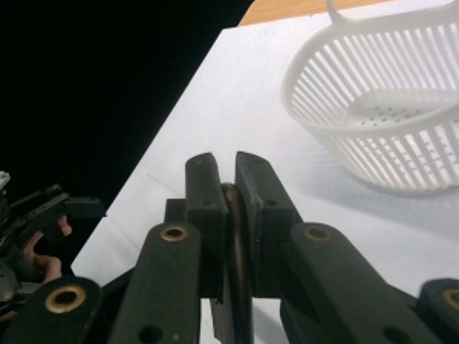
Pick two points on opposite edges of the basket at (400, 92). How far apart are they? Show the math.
Real span: about 12.4 cm
Opposite edges: (400, 14), (400, 191)
Apparent span = 191 - 14 = 177 px
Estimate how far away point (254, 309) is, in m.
0.293
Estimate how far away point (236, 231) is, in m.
0.086
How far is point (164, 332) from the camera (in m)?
0.047
